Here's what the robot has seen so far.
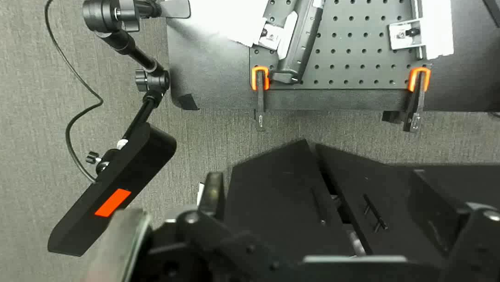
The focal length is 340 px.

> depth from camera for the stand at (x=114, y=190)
35.6 centimetres
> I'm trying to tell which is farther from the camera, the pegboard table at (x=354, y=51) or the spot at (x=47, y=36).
the spot at (x=47, y=36)
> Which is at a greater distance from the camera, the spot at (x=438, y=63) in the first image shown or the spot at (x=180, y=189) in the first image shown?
the spot at (x=180, y=189) in the first image shown
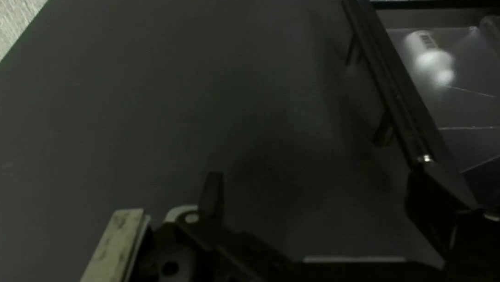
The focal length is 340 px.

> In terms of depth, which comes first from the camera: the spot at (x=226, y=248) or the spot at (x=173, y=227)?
the spot at (x=226, y=248)
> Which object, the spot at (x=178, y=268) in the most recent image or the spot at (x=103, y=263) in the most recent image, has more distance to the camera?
the spot at (x=178, y=268) in the most recent image
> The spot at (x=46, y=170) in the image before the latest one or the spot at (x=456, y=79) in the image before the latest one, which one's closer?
the spot at (x=456, y=79) in the image before the latest one
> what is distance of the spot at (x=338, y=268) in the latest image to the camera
9.1 centimetres
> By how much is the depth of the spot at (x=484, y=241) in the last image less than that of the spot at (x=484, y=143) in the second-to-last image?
131.3 centimetres
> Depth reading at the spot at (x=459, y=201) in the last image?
12.6 centimetres
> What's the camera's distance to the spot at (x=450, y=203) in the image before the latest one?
12.5 centimetres
